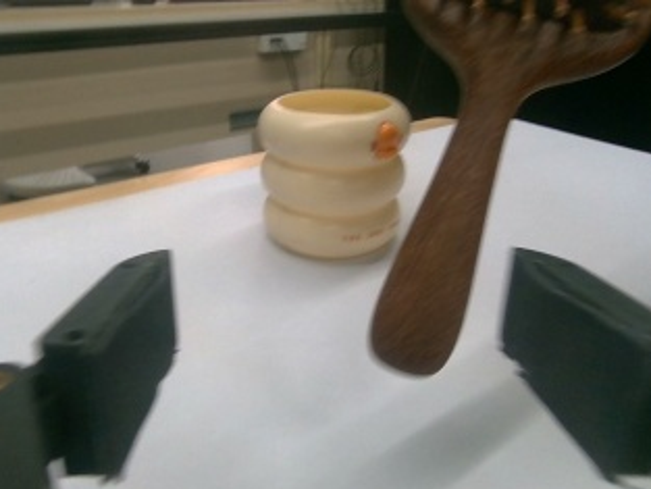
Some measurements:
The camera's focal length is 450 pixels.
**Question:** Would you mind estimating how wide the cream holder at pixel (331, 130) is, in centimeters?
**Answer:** About 9 centimeters, judging by the image.

